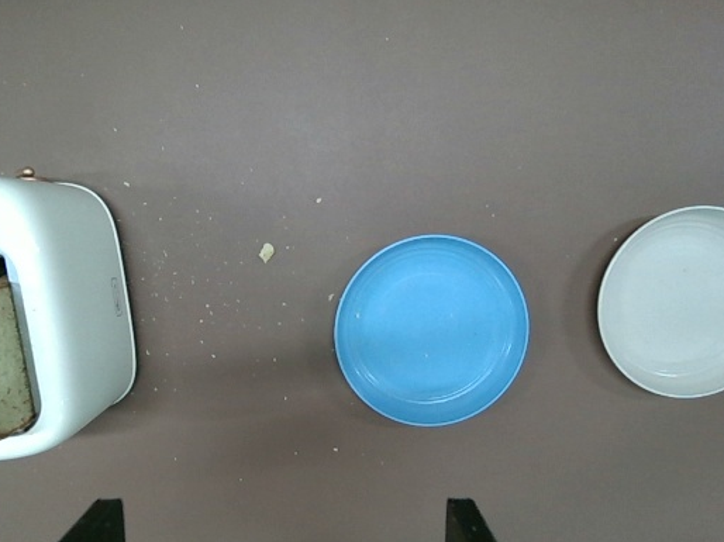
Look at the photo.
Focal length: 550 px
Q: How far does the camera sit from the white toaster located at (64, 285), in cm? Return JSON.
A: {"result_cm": 43.1}
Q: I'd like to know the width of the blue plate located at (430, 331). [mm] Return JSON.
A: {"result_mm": 197}
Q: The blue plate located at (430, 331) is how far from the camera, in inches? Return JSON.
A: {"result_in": 22.5}
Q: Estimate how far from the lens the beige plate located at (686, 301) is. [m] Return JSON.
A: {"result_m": 0.567}
